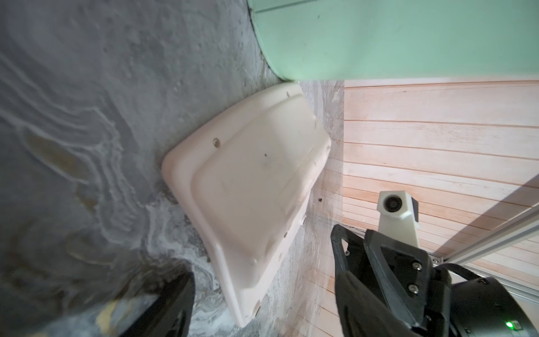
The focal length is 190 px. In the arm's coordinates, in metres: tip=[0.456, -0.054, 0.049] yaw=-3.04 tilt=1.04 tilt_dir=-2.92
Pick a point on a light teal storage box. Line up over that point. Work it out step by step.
Light teal storage box: pixel (321, 39)
Going straight down, the gripper lands at: (216, 253)
Offset right in the image ≈ 0.041 m
Offset up in the image ≈ 0.104 m
Image right, in the arm's axes = (cos(yaw), sin(yaw)) = (cos(-3.04), sin(-3.04)) = (-0.995, -0.101)
Image up, in the arm's axes = (-sin(yaw), cos(yaw)) = (0.101, -0.995)
Move = offset right × image right + offset up × image up = 0.041 × (-0.995, -0.101) + 0.104 × (0.101, -0.995) = (-0.030, -0.108) m
Goal = tip + move = (0.456, -0.054) + (-0.030, -0.108) = (0.426, -0.162) m
Length of the move = √((-0.030)² + (-0.108)²) = 0.112 m
Lined up already (within 0.02 m)? 0.112 ≥ 0.02, so no
